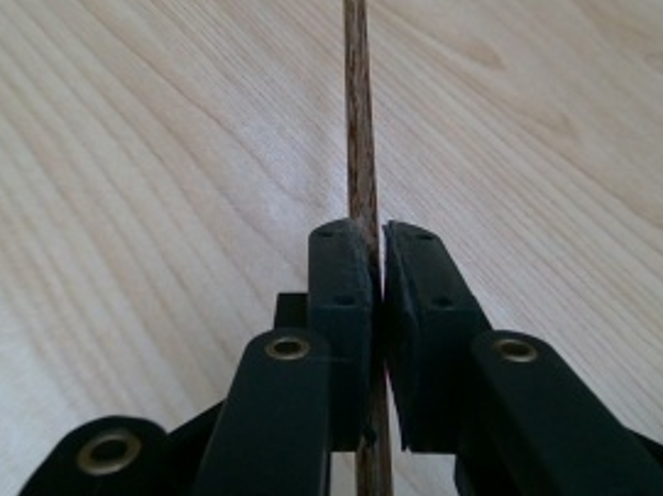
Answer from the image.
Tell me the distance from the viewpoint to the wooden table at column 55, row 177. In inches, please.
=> 6.1
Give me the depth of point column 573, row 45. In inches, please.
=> 8.0
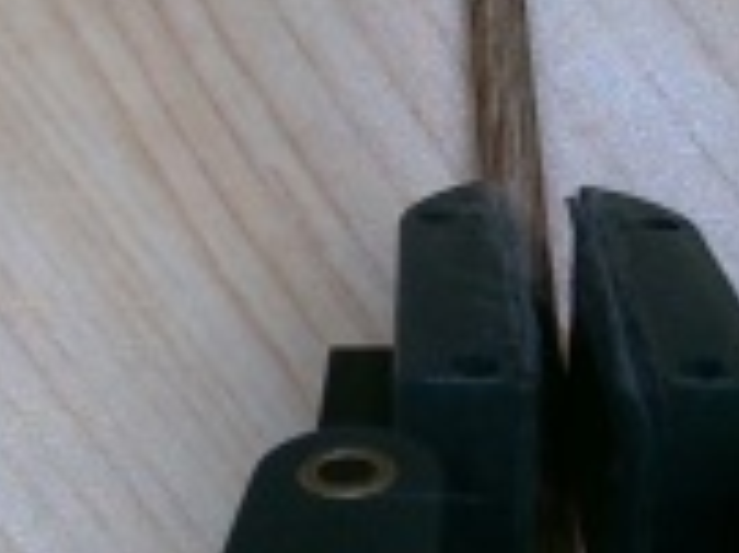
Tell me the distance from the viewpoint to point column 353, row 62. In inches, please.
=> 4.8
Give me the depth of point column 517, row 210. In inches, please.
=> 4.0
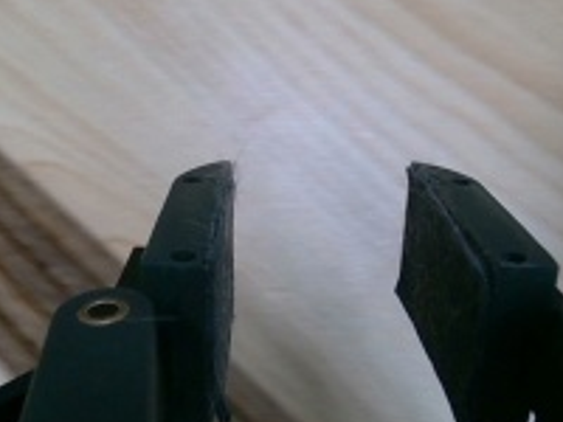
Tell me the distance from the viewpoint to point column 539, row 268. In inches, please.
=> 2.9
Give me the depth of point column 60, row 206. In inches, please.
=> 5.9
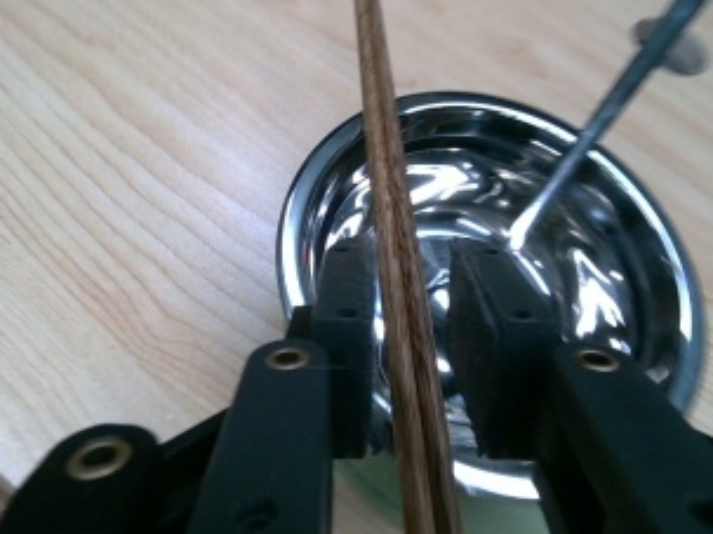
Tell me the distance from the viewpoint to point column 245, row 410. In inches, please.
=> 2.4
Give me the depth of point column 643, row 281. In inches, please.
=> 6.9
